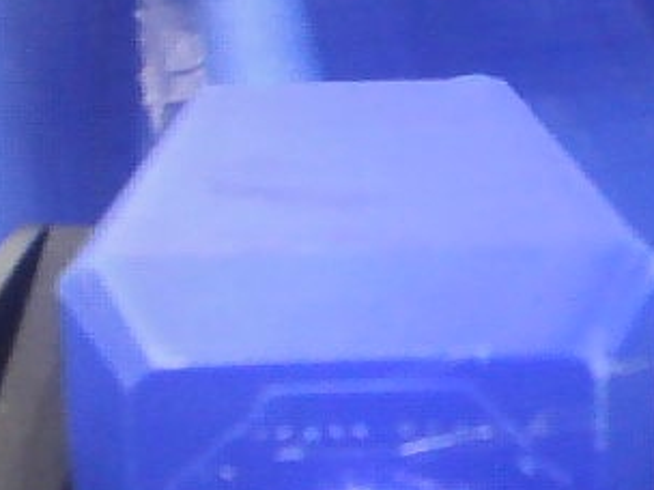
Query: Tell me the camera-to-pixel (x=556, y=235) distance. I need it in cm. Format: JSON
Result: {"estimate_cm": 8.1}
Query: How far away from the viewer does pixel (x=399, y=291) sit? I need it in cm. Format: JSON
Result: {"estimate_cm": 7.6}
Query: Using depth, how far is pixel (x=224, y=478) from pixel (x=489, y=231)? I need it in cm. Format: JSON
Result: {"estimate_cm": 2.7}
